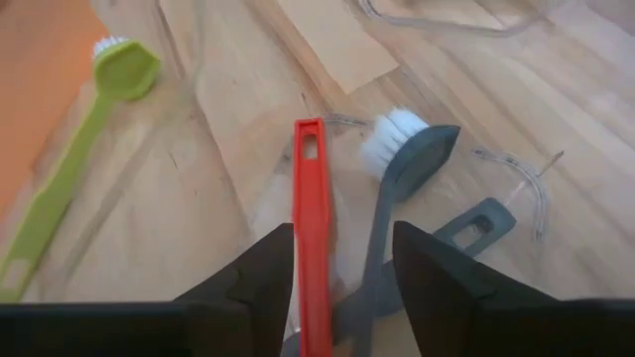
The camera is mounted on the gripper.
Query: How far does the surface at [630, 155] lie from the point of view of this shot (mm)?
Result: It's 162 mm away.
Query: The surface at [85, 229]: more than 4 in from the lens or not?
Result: yes
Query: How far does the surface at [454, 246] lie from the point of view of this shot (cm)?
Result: I'd estimate 15.5 cm.
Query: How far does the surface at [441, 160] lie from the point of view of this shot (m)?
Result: Its depth is about 0.166 m.
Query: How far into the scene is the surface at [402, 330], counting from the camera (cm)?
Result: Close to 15.1 cm.
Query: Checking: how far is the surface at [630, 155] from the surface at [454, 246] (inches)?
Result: Roughly 4.1 in.
